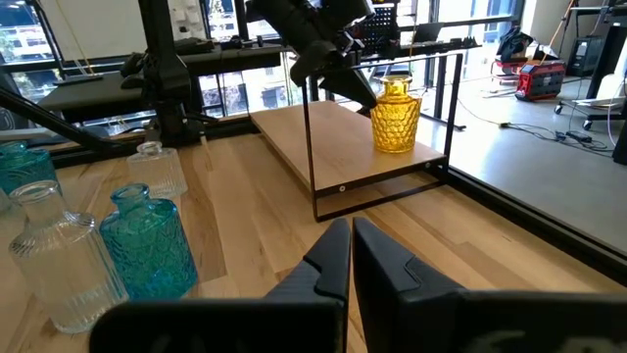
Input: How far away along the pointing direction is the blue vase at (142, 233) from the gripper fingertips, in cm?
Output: 13.3 centimetres.
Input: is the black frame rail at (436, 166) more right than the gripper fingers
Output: Yes.
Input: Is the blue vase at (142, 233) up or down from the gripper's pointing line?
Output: Down.
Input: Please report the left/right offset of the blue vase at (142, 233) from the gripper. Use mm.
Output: Left: 159 millimetres.
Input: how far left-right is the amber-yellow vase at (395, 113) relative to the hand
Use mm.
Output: Right: 91 millimetres.
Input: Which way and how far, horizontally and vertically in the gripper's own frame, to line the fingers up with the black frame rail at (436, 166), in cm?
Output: Right: 15.9 centimetres, down: 9.3 centimetres.
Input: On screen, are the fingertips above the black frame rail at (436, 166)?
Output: No.
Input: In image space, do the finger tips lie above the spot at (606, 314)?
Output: Yes.
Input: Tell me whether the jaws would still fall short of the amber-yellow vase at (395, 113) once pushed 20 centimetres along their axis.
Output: Yes.
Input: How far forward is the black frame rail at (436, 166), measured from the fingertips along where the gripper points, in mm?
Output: 346 millimetres.
